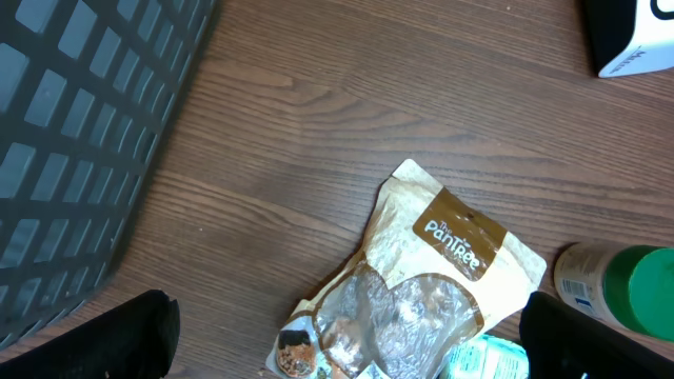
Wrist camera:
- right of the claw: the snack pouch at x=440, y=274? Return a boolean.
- true
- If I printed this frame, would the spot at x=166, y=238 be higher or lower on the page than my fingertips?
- In the frame, the spot at x=166, y=238 appears higher than the fingertips.
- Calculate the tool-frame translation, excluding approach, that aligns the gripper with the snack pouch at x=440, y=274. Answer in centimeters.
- Go 9cm to the right and 11cm down.
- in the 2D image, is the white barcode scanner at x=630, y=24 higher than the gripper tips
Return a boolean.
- True.
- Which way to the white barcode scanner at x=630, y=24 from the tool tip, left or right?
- right
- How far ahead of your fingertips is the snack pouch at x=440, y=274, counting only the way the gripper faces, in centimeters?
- It's 15cm.
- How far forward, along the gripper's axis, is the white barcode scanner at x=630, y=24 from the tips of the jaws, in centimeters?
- 26cm or so.
